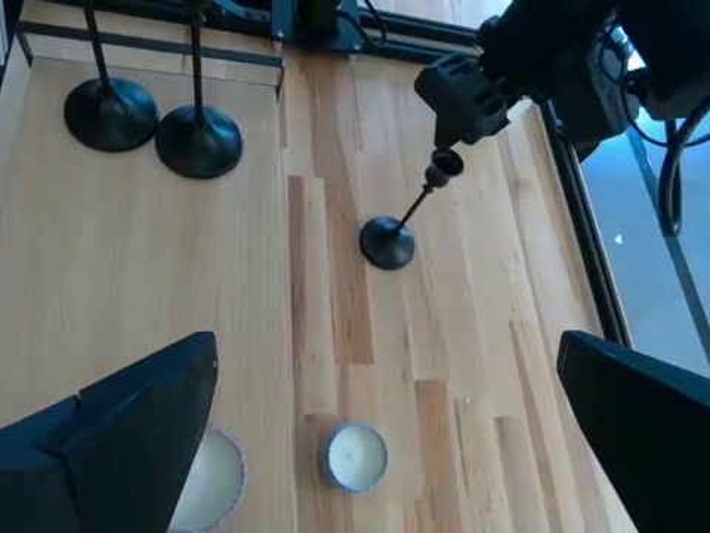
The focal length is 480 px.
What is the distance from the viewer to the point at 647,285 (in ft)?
6.161

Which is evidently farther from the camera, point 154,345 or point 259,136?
point 259,136

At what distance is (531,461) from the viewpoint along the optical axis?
530 millimetres

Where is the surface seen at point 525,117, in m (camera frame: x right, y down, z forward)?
(0.267, -0.232, 0.745)

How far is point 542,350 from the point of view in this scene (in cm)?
58.9

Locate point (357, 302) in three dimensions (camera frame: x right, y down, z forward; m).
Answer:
(0.003, 0.041, 0.545)

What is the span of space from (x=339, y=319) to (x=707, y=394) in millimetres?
466

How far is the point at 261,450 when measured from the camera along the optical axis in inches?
12.55

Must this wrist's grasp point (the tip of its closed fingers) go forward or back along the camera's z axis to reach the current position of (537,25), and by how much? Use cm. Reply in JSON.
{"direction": "forward", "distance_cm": 18.5}

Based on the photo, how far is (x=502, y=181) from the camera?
679mm

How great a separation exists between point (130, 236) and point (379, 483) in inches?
13.02

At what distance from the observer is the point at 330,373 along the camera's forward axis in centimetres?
50.5

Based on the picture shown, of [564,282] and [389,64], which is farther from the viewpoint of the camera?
[389,64]

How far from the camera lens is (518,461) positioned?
1.723ft

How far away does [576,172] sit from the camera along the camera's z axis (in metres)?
0.711

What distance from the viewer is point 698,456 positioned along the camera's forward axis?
0.230ft

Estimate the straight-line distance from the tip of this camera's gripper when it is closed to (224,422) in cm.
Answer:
24.7

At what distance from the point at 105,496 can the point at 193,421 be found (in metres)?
0.027

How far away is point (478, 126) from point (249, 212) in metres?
0.190

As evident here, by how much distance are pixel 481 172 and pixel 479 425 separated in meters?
0.344

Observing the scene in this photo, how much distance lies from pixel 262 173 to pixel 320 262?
171 millimetres

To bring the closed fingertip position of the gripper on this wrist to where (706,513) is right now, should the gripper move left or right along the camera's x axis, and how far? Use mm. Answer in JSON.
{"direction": "right", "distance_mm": 41}

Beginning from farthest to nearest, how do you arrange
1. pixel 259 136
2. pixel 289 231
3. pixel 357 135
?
pixel 357 135 → pixel 289 231 → pixel 259 136

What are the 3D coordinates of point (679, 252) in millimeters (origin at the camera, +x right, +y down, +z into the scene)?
(1371, -60, 2007)

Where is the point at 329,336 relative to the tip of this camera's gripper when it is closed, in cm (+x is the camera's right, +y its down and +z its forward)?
(-3.8, 5.8, 41.1)

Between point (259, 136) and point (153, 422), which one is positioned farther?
point (259, 136)

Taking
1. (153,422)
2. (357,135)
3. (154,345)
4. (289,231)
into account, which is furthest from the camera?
(357,135)
